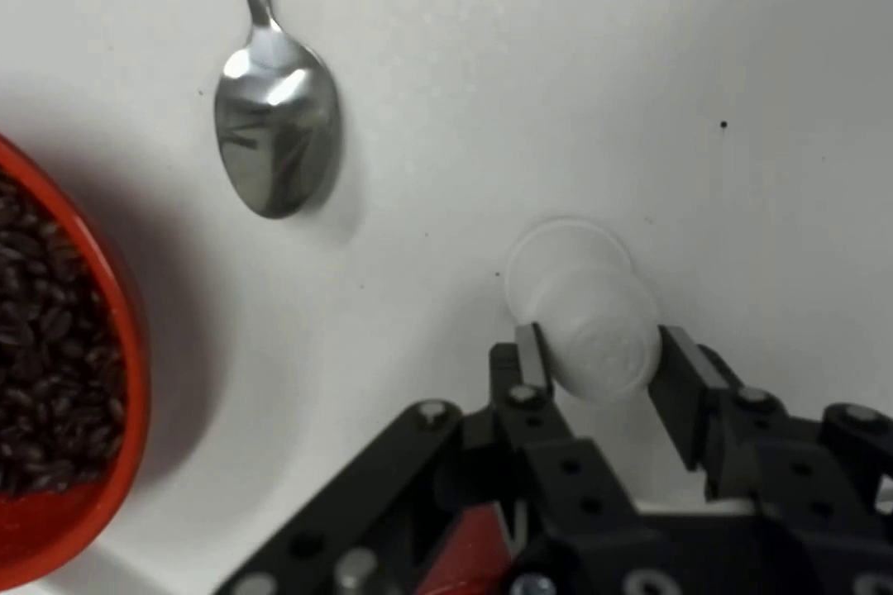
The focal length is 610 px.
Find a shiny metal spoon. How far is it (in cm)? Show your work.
Pixel: (276, 92)
Edges: (215, 111), (337, 105)
Apparent size = sqrt((337 - 215)^2 + (111 - 105)^2) = 122 px
Physical size: about 4.0 cm
Depth = focal length * physical size / apparent size = 610 * 4.0 / 122 = 20.0 cm
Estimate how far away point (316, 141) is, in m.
0.20
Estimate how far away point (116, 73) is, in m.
0.20
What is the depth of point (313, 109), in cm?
20.1
